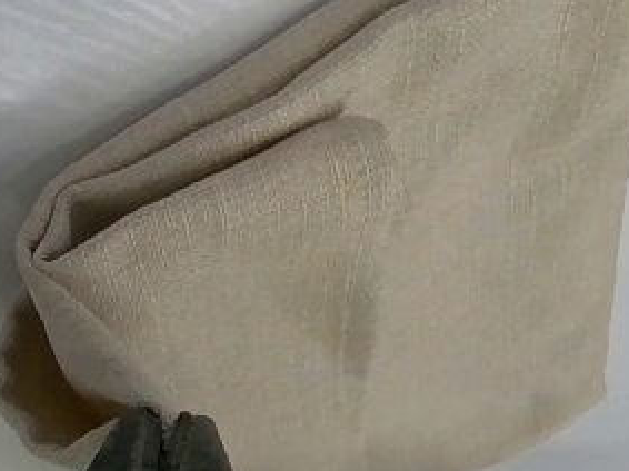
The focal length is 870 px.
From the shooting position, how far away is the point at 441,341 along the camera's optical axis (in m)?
0.301

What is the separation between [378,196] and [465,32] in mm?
43

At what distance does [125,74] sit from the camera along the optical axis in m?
0.175

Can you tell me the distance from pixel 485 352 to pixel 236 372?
12.0cm

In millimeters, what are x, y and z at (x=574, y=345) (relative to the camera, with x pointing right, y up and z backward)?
(103, -45, -361)

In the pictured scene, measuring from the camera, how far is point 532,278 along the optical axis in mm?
311

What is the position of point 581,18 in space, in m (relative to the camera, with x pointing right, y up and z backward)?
(0.066, 0.054, -0.236)

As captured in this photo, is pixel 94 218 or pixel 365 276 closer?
pixel 94 218

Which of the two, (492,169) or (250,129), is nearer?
(250,129)

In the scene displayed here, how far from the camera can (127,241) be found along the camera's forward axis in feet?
0.605

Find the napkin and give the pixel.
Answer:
[418,232]

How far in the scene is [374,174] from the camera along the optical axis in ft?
0.713

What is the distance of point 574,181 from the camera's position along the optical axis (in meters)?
0.285

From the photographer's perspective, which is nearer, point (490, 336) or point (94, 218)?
point (94, 218)

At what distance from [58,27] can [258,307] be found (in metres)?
0.093

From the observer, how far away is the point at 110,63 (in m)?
0.171

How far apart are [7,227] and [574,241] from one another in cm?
20.0

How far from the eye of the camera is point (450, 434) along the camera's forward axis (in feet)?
1.139
